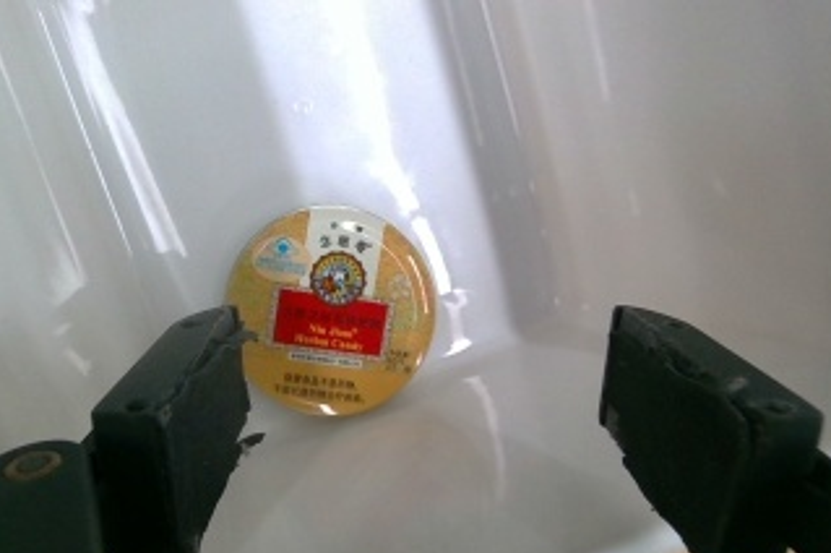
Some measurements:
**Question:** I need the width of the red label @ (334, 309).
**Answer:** I'd estimate 1.6 cm.

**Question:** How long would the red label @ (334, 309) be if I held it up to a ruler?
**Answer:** Approximately 3.6 cm.

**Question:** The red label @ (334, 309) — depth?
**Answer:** About 18.6 cm from the camera.

